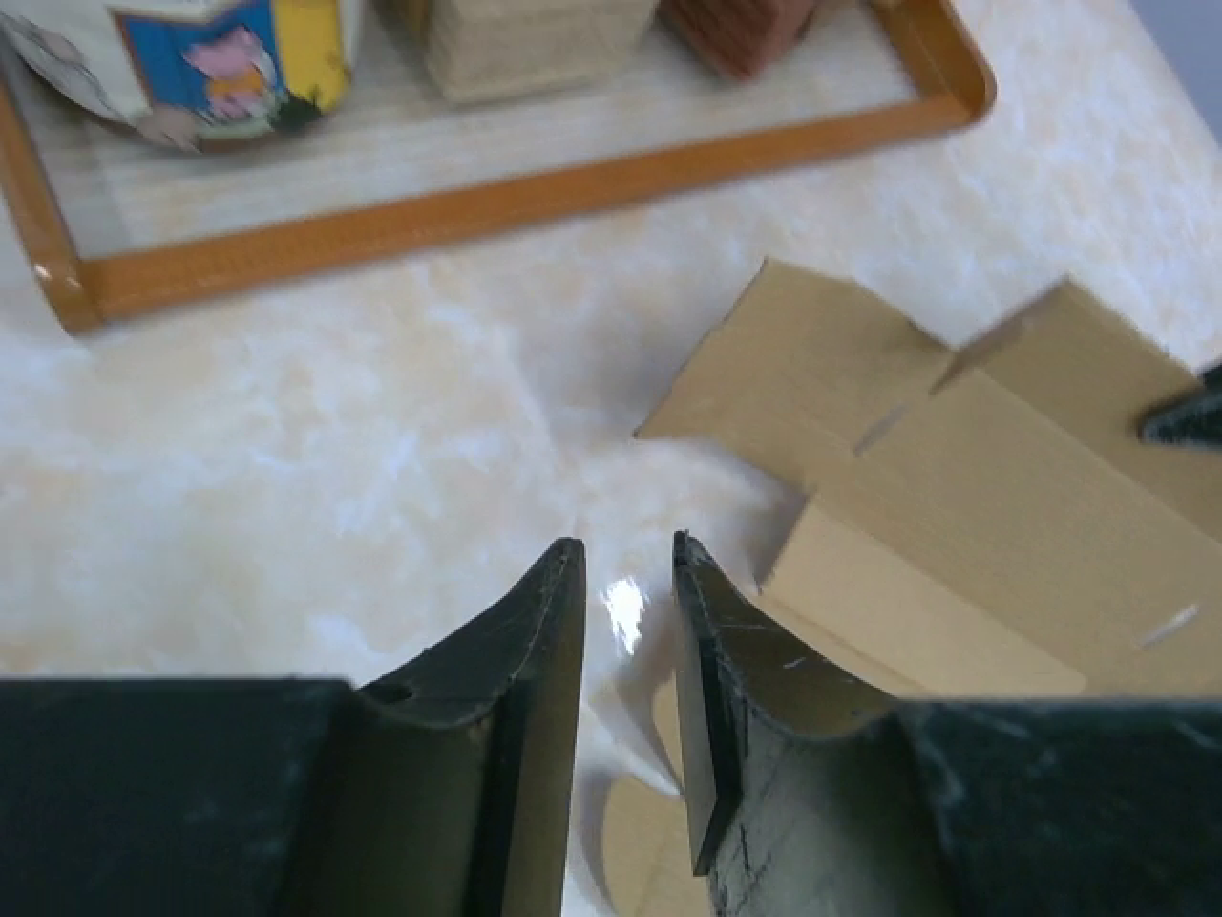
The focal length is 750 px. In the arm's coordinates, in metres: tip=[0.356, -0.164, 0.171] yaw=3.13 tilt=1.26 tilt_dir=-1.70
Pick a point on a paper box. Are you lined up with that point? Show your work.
Paper box: pixel (990, 543)
Where the gripper would land if lowered vertically: (491, 647)
Error right in the picture ≈ 0.215 m
Error up in the picture ≈ 0.052 m
Picture right, in the arm's axes = (cos(yaw), sin(yaw)) = (cos(3.13), sin(3.13)) = (-1.000, 0.012)
Picture up, in the arm's axes = (-sin(yaw), cos(yaw)) = (-0.012, -1.000)
Move = error right × picture right + error up × picture up = 0.215 × (-1.000, 0.012) + 0.052 × (-0.012, -1.000) = (-0.216, -0.049) m
Goal = tip + move = (0.356, -0.164) + (-0.216, -0.049) = (0.140, -0.213) m
Distance to move = √((-0.216)² + (-0.049)²) = 0.221 m
Lined up (within 0.02 m)? 0.221 ≥ 0.02, so no
